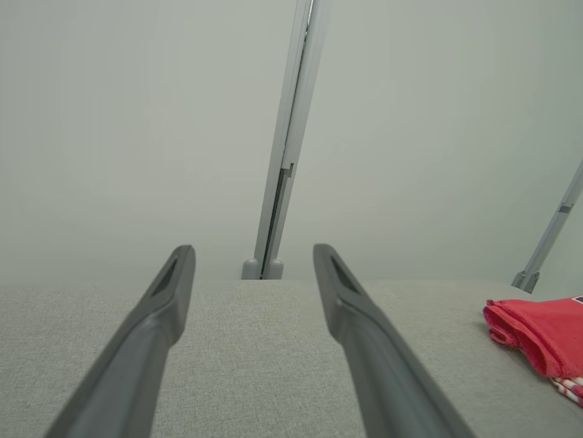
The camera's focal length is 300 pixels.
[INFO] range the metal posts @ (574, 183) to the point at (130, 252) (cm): 139.0
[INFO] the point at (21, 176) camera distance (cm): 54.6
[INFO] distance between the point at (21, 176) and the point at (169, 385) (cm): 58.2
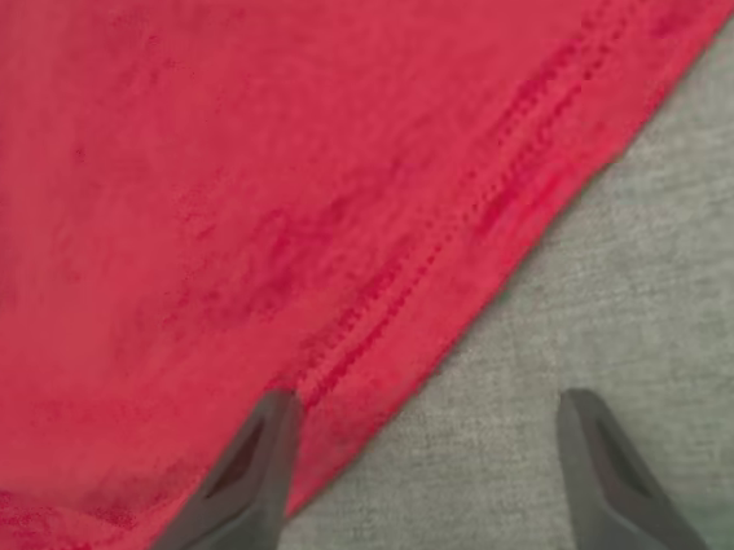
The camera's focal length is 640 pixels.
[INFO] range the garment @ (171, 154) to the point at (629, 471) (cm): 9.2
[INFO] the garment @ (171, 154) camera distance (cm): 11.9
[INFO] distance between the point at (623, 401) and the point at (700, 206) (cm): 2.9
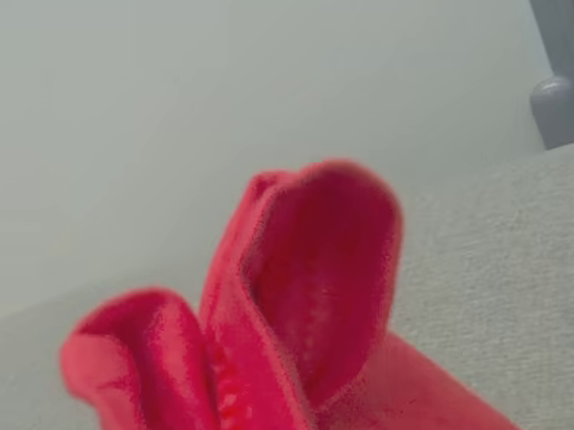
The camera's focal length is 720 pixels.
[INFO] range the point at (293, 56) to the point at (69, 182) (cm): 36.4
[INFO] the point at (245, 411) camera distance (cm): 8.1
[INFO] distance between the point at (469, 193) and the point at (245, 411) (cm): 35.2
